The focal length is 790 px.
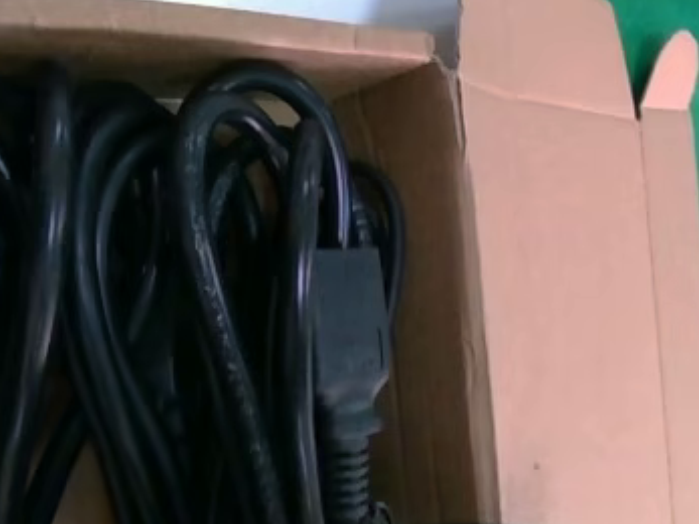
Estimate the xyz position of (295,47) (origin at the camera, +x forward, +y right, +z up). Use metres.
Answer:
(0.164, -0.011, 0.044)

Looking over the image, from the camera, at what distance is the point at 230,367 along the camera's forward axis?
6.28 inches

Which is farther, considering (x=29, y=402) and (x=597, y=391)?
(x=597, y=391)

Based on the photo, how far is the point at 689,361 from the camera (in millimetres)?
357

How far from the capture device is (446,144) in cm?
19.4

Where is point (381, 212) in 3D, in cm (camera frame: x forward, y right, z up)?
(19.9, 0.8, 1.2)

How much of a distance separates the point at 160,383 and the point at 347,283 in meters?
0.045

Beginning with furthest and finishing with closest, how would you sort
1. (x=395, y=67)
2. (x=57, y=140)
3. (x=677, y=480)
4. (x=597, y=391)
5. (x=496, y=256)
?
(x=677, y=480) > (x=597, y=391) > (x=496, y=256) > (x=395, y=67) > (x=57, y=140)

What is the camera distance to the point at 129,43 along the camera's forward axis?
148 millimetres

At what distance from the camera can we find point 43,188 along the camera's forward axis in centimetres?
14.3

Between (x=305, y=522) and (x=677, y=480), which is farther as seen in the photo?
(x=677, y=480)

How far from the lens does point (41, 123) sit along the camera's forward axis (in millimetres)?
143

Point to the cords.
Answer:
[212, 363]

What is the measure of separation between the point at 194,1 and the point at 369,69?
0.173ft

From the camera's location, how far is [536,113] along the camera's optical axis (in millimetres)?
258

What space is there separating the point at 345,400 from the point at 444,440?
0.047 meters

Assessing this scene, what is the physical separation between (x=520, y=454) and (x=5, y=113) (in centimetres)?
17.0

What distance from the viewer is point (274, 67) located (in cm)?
16.8
